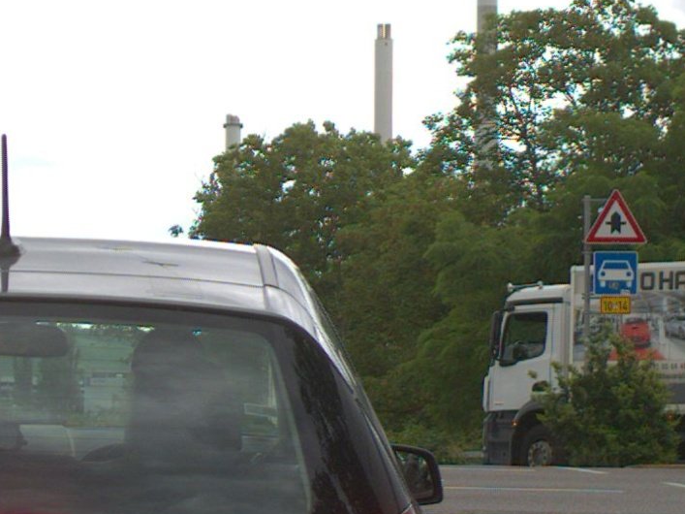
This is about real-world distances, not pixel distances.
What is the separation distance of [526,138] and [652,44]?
3533mm

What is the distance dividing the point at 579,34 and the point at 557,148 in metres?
3.04

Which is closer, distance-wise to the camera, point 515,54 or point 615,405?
point 615,405

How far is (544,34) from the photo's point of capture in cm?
7617

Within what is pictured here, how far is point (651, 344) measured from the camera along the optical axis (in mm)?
49257

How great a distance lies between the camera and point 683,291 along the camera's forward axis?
48992 millimetres

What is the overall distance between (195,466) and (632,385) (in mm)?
39866

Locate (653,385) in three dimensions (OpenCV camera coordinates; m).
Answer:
(4.20, 1.72, 45.15)

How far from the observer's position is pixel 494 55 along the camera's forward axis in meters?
77.4

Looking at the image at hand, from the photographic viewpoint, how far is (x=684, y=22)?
251ft

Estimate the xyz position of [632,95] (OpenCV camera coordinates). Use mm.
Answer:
(6375, -3534, 73755)

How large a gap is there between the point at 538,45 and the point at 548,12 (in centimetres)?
235

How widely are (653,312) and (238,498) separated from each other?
39.8 metres

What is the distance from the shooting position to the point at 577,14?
245 ft

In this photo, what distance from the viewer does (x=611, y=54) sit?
78.0m

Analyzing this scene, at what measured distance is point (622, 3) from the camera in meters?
76.7

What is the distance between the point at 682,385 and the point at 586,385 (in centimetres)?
469

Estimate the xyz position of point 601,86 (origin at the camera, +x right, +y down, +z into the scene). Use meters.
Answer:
(5.82, -3.80, 75.23)

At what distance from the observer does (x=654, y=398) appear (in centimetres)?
4506
